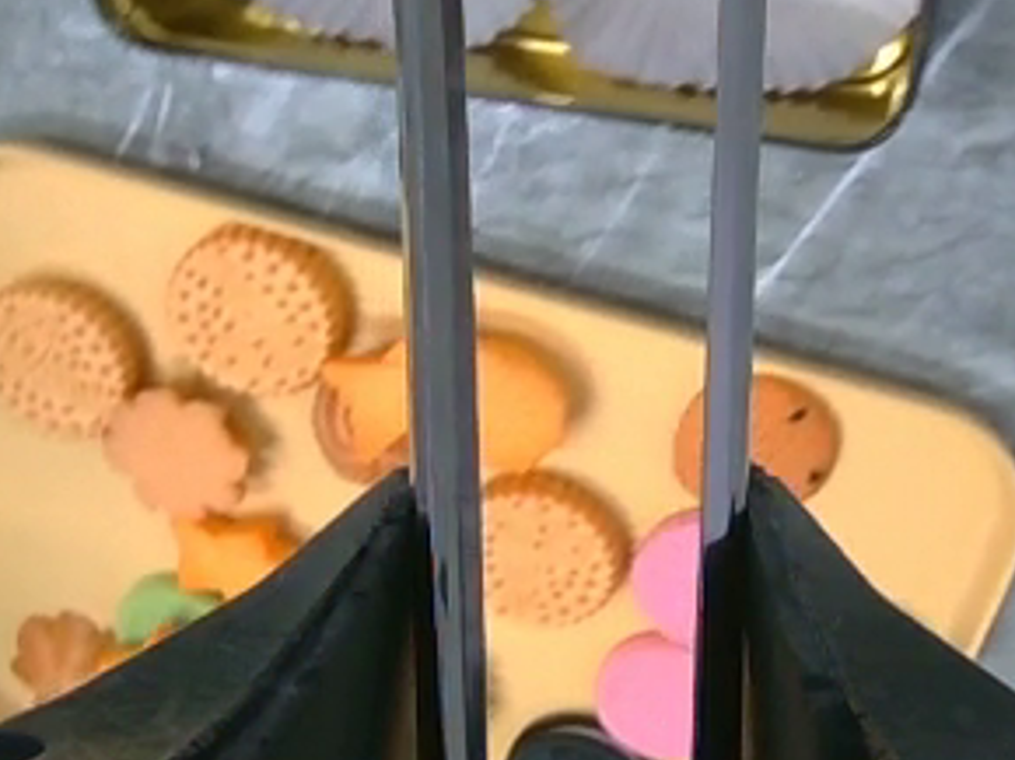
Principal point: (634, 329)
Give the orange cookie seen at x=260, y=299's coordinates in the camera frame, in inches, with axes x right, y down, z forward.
(-3.8, -0.3, 14.1)
